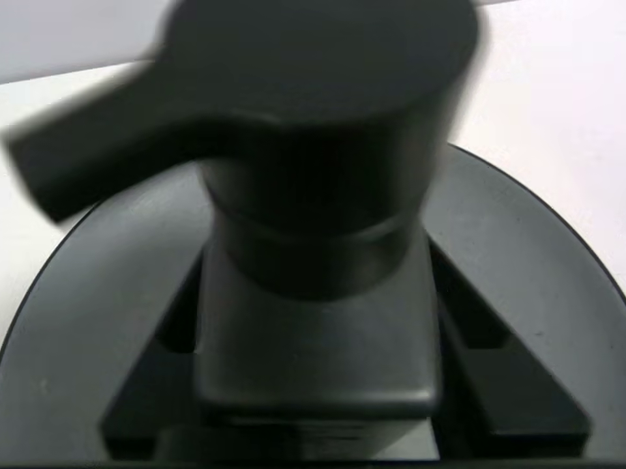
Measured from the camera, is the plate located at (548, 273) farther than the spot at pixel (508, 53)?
no

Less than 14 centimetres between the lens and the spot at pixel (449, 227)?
no

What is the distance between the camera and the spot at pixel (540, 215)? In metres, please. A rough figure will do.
The camera is 0.18 metres from the spot at pixel (540, 215).

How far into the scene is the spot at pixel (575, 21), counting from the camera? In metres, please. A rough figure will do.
Maybe 0.29 metres.

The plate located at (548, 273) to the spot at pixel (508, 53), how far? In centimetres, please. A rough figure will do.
About 17 centimetres, straight-line.

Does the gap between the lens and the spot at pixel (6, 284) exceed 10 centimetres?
yes

